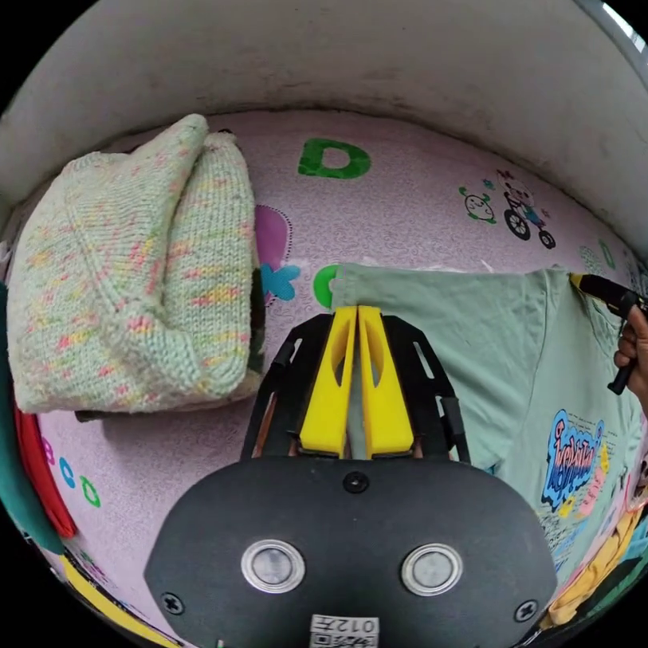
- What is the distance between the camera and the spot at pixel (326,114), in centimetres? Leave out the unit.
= 28.1
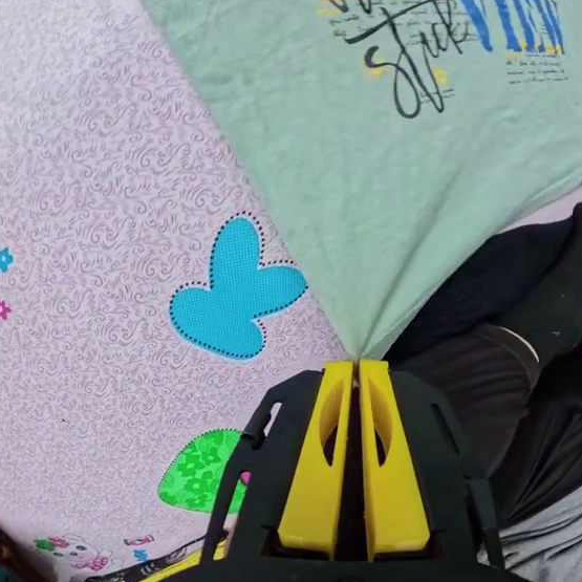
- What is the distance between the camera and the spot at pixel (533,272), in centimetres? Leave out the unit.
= 26.7
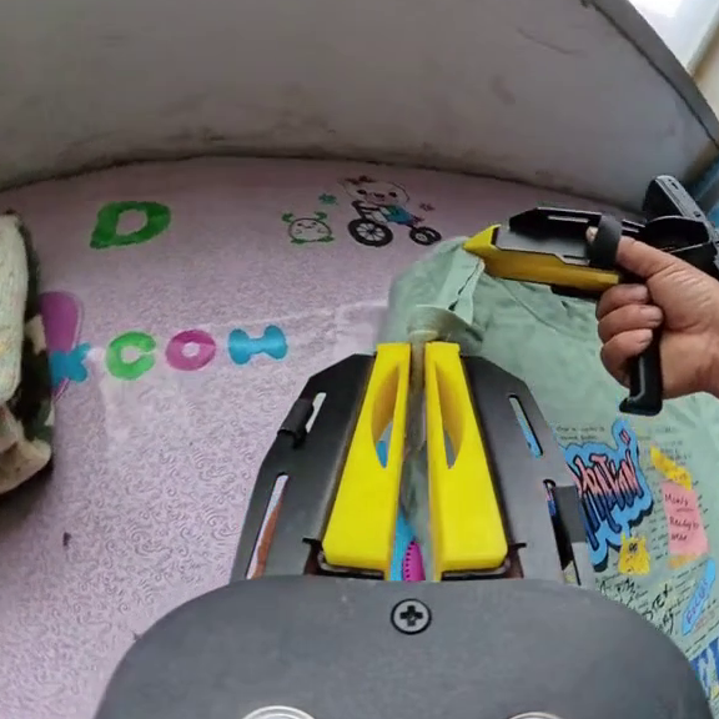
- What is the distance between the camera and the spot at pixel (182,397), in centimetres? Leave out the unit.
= 25.1
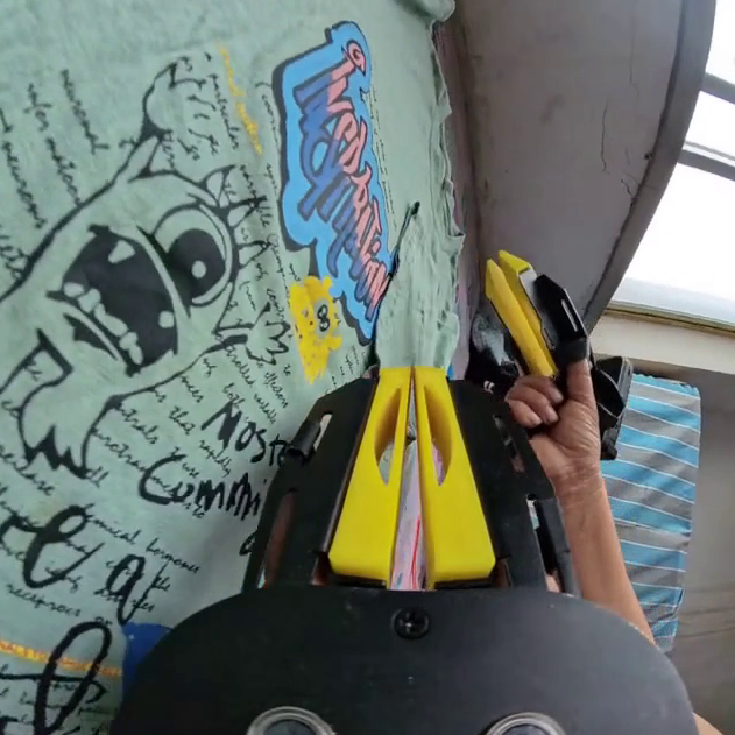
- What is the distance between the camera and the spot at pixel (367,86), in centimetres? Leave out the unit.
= 16.9
